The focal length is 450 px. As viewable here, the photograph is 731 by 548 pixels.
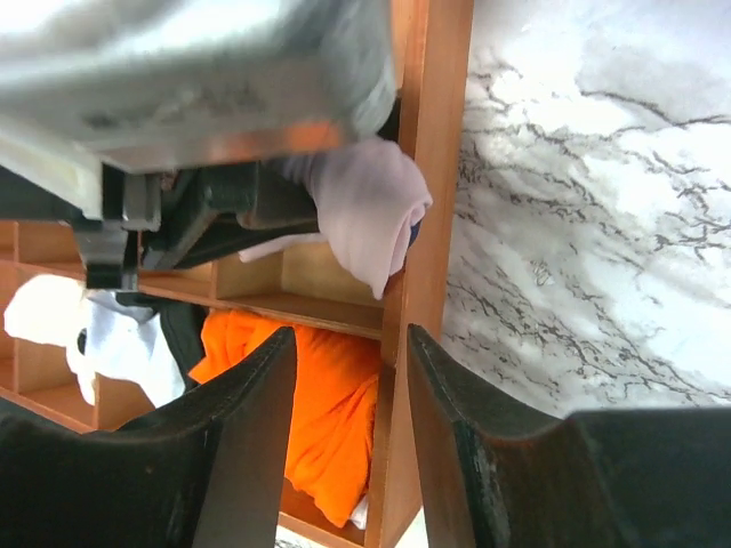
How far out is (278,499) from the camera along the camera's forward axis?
0.110 metres

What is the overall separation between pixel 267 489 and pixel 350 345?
0.084 m

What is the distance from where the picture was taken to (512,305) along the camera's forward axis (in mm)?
185

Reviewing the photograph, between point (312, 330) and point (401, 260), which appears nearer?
point (401, 260)

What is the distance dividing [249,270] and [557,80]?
152 mm

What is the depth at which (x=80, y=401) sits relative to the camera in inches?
10.39

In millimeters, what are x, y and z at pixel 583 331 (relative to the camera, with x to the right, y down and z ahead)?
(83, 21, 173)

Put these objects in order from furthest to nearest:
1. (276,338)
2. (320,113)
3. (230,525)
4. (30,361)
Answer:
(30,361), (276,338), (230,525), (320,113)

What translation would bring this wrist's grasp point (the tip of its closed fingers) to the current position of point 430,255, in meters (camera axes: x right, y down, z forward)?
(0.030, -0.028, 0.025)

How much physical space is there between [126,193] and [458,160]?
0.465 feet

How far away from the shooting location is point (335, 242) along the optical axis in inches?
5.98

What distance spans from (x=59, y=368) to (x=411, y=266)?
25.8 centimetres

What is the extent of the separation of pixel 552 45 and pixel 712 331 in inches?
4.76

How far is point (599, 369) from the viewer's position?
6.75 inches

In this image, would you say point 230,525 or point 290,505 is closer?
point 230,525

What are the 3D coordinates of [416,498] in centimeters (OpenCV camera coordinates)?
(2.1, 9.8, 19.8)

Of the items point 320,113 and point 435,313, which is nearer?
point 320,113

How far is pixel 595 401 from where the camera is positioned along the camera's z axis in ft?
0.566

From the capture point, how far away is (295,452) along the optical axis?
184 mm

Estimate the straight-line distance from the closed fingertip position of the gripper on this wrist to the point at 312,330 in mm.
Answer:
34

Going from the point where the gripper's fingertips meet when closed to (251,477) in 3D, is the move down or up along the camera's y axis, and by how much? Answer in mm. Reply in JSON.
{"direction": "down", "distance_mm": 20}

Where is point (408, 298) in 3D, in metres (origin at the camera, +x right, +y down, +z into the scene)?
(0.014, 0.008, 0.158)

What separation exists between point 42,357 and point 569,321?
305mm

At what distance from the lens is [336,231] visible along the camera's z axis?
0.488 ft

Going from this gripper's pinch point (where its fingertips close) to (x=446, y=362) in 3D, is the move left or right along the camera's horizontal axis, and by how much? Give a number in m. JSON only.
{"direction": "right", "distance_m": 0.024}

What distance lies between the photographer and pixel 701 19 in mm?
151

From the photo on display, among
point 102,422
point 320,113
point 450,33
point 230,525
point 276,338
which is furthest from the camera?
point 102,422
